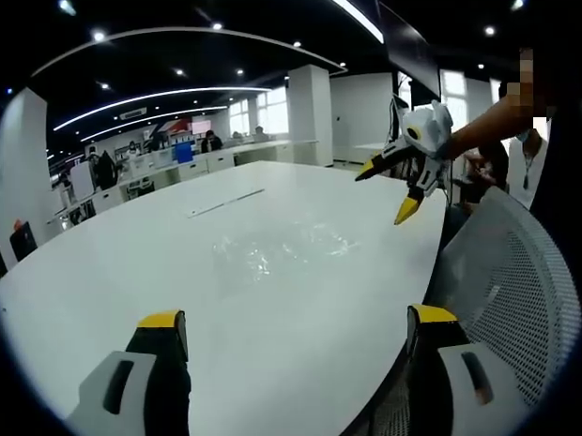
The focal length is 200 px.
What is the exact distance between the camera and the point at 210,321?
0.225 meters

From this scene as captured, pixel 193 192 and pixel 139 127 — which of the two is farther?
pixel 139 127

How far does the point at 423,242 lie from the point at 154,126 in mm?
7642

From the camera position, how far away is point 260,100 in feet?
18.700

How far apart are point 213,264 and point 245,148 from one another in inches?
132.99

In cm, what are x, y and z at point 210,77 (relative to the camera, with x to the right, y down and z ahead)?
(-221.0, -382.8, 409.6)

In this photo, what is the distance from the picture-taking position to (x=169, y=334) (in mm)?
66

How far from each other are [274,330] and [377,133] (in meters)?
5.190

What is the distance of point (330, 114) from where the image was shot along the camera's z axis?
14.513 feet

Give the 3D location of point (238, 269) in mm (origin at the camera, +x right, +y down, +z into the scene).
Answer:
(-90, 88, 326)

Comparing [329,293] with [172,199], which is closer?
[329,293]

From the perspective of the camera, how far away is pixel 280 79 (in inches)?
189.85

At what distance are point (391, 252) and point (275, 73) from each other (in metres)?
5.836

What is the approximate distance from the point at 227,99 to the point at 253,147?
4067 millimetres

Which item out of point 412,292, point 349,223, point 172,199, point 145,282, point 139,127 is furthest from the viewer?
point 139,127

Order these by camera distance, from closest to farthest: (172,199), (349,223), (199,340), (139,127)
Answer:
(199,340), (349,223), (172,199), (139,127)

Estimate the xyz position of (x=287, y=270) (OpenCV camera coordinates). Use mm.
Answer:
(-6, 86, 319)

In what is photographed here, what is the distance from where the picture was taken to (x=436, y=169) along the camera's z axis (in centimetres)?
25.4

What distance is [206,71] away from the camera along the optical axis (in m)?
3.749

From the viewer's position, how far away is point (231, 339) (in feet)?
0.656

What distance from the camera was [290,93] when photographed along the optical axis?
4.364 meters

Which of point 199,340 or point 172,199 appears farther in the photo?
point 172,199

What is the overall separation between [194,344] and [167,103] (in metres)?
7.514
